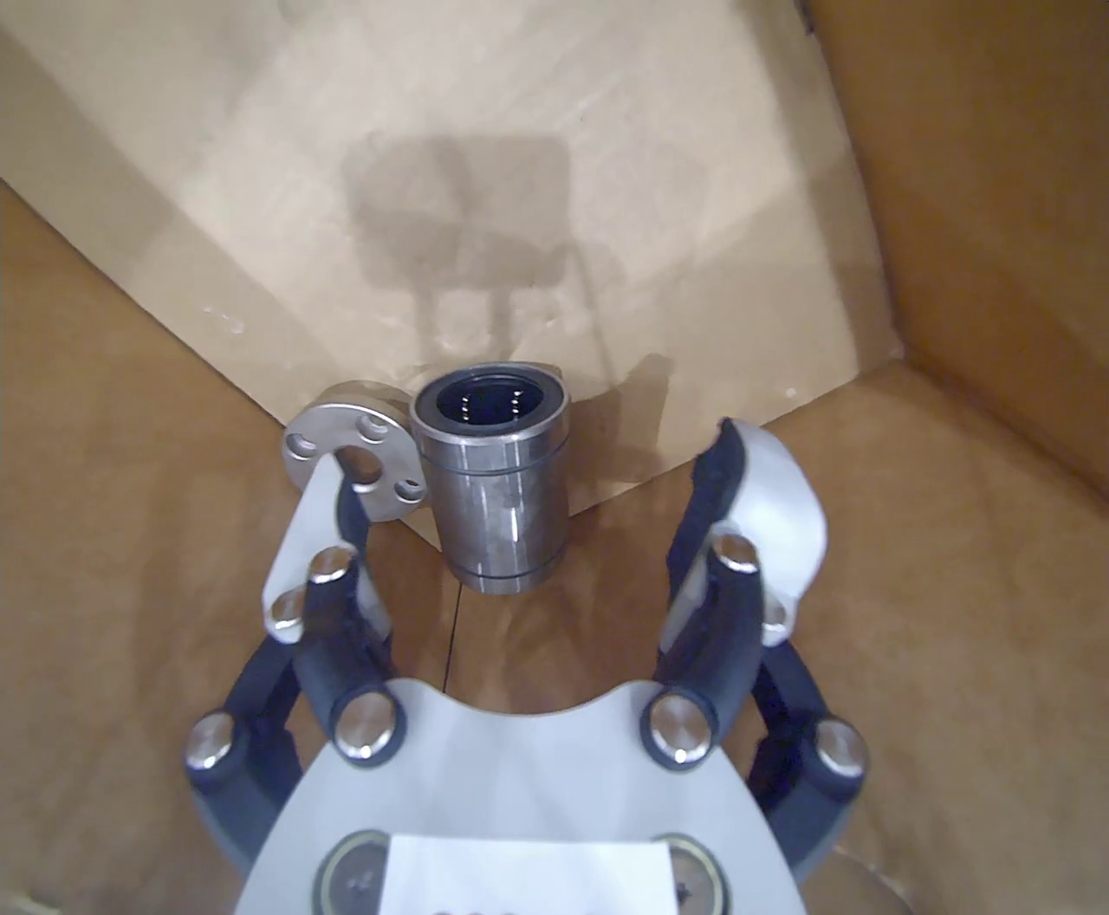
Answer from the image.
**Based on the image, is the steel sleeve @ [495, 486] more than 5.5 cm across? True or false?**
False

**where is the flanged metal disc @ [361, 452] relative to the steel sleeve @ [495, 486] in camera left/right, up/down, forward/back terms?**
5.3 cm left, 0.9 cm up, 3.5 cm forward

